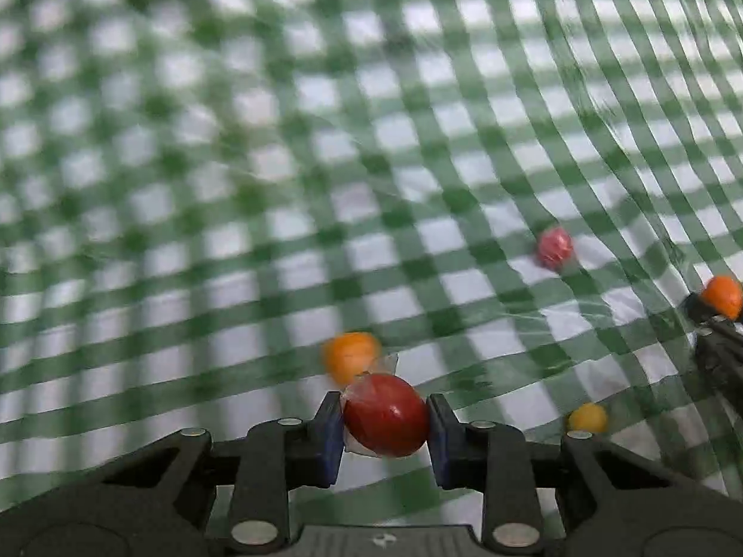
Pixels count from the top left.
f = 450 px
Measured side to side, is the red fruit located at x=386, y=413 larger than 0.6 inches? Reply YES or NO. YES
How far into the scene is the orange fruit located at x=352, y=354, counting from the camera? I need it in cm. 28.7 centimetres from the camera.
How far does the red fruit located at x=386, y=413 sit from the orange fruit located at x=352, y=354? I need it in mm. Approximately 158 millimetres.
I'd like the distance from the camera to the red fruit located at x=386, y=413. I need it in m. About 0.131 metres from the camera.
